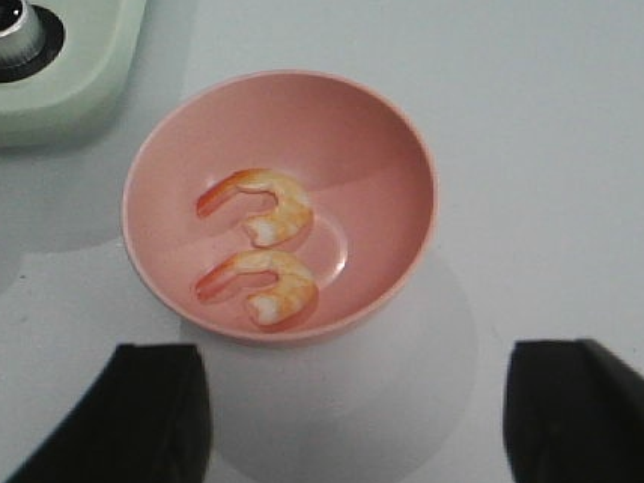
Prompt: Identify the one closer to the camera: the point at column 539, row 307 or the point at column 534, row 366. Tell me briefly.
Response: The nearer one is the point at column 534, row 366.

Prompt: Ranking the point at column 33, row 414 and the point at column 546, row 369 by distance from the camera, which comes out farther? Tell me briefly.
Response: That's the point at column 33, row 414.

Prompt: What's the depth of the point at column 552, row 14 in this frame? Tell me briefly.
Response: Roughly 0.438 m.

